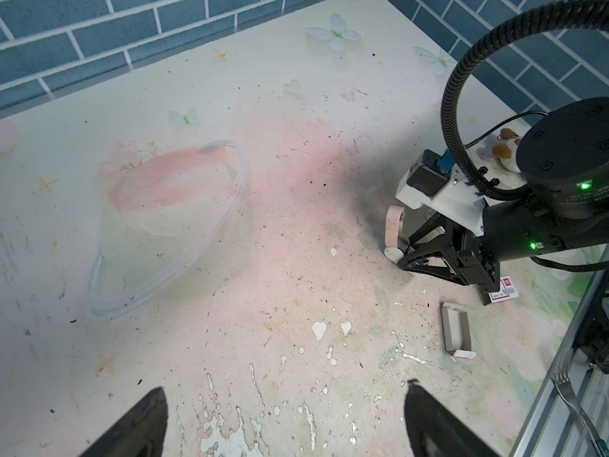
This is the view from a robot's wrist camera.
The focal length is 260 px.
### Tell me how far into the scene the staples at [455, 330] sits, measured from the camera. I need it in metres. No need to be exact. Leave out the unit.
0.35

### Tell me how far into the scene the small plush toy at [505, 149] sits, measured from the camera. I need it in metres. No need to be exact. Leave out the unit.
0.49

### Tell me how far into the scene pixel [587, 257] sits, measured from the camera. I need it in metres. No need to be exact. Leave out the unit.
0.48

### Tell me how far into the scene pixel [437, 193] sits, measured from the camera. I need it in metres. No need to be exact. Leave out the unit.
0.27

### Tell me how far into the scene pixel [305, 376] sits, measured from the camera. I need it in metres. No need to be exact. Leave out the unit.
0.28

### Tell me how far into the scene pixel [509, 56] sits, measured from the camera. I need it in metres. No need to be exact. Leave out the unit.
0.62

